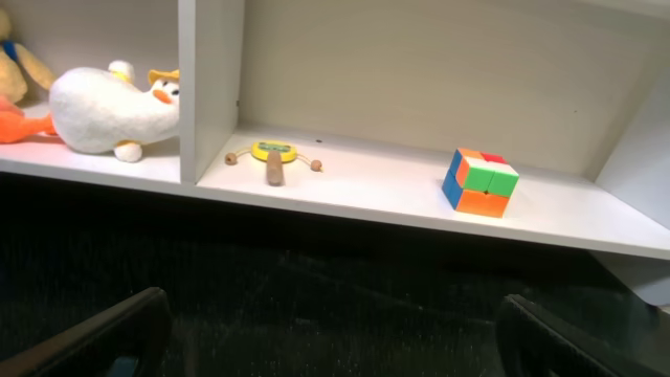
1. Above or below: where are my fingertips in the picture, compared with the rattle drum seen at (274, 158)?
below
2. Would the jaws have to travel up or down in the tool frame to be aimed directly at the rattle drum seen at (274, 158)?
down
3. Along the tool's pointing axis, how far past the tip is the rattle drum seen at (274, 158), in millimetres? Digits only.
260
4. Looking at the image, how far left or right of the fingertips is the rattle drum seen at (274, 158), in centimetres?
left: 6.7
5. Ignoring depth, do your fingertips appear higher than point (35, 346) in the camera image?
yes
